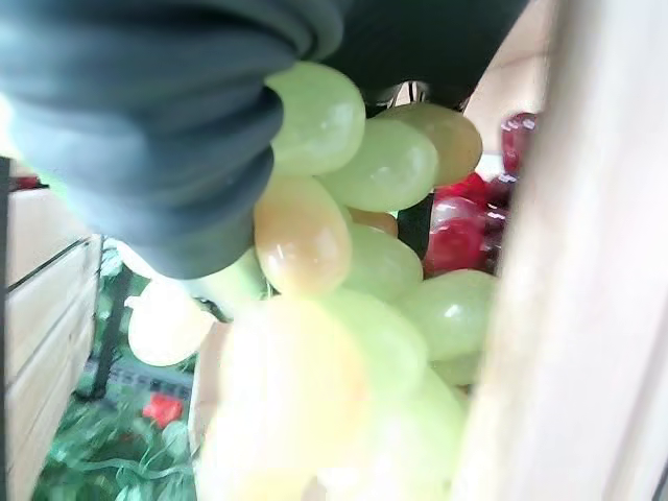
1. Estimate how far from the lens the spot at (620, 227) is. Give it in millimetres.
~48 mm.
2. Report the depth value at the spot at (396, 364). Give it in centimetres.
~7.1 cm.
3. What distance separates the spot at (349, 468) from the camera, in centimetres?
~7.7 cm.
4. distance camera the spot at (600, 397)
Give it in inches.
~2.2 in.
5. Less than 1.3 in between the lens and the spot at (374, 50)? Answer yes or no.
No.
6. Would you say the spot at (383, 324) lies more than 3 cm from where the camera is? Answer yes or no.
Yes.
